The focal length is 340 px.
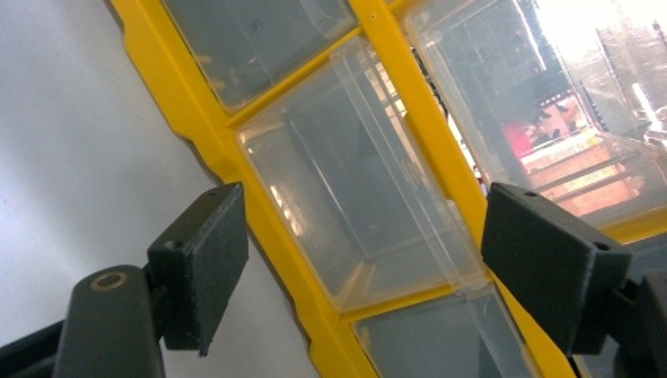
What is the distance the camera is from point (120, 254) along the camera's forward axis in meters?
0.132

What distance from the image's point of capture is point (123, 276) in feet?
0.211

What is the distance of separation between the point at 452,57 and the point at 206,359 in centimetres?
16.3

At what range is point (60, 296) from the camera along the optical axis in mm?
111

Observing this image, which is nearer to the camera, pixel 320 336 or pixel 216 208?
pixel 216 208

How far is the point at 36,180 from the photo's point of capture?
11.8cm

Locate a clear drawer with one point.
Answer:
[354, 189]

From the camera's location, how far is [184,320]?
0.226 feet

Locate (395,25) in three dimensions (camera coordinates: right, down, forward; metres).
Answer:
(0.025, -0.064, 0.134)

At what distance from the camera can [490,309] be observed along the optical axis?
151 mm

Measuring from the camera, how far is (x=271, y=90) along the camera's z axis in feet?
0.526

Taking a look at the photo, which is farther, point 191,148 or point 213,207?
point 191,148

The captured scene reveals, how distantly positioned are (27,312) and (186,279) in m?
0.076

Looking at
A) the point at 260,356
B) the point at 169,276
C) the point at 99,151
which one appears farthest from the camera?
the point at 260,356

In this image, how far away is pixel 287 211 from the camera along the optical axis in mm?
183

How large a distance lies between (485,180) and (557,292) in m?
0.079

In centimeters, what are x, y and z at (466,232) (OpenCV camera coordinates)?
(5.8, 1.9, 14.7)

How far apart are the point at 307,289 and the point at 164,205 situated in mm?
82
